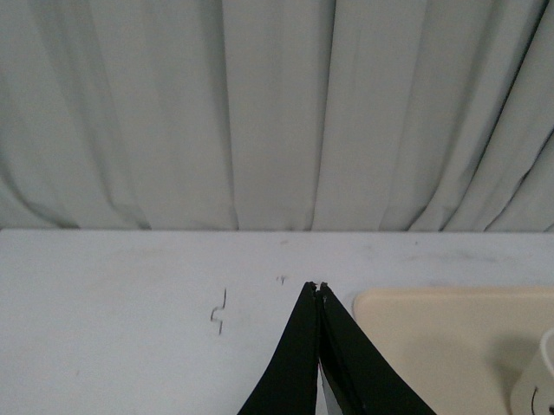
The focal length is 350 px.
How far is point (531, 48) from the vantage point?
0.386m

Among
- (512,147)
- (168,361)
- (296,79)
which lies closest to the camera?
(168,361)

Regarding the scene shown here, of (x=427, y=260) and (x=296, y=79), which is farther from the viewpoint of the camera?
(x=427, y=260)

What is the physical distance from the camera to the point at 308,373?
6.5 centimetres

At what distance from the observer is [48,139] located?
1.479ft

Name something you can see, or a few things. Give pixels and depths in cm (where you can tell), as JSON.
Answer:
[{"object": "mug", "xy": [542, 380]}, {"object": "plate", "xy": [451, 346], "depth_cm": 39.0}]

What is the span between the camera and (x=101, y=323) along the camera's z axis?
0.418 m

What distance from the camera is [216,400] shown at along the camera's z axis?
0.336m

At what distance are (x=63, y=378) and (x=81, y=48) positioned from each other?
366mm

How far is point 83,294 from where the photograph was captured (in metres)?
0.459

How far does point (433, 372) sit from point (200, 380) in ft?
0.808

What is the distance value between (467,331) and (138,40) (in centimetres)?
50.8

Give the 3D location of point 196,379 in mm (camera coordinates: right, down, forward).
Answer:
(-84, 179, 356)

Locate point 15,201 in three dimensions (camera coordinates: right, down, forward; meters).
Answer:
(-0.404, -0.009, 0.528)

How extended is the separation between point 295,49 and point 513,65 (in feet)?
0.848

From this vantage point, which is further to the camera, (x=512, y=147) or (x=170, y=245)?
(x=170, y=245)

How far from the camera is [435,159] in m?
0.486

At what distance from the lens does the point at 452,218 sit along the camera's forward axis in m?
0.556
